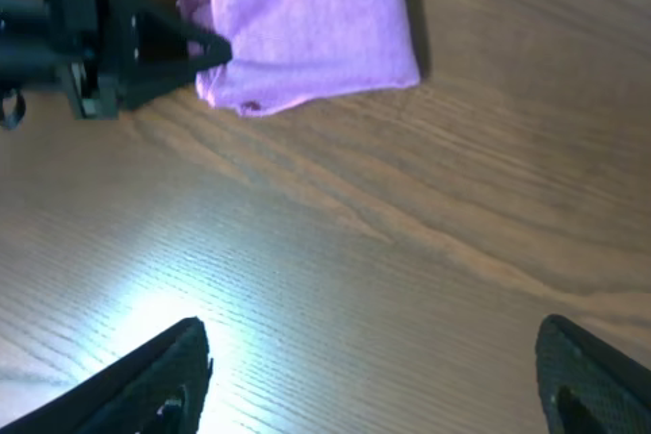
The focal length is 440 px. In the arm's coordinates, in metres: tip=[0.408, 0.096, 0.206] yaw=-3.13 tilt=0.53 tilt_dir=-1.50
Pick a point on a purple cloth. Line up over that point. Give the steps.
Purple cloth: pixel (305, 7)
Going straight down, the gripper lands at: (379, 267)
Error right in the picture ≈ -0.053 m
Error up in the picture ≈ 0.185 m
Picture right, in the arm's axes = (cos(yaw), sin(yaw)) = (cos(-3.13), sin(-3.13)) = (-1.000, -0.012)
Picture up, in the arm's axes = (-sin(yaw), cos(yaw)) = (0.012, -1.000)
Move = error right * picture right + error up * picture up = -0.053 * (-1.000, -0.012) + 0.185 * (0.012, -1.000) = (0.055, -0.184) m
Target = tip + move = (0.408, 0.096) + (0.055, -0.184) = (0.463, -0.088) m
Length of the move = sqrt(0.055^2 + (-0.184)^2) = 0.192 m
Lined up to begin with (within 0.02 m)? 0.192 >= 0.02, so no
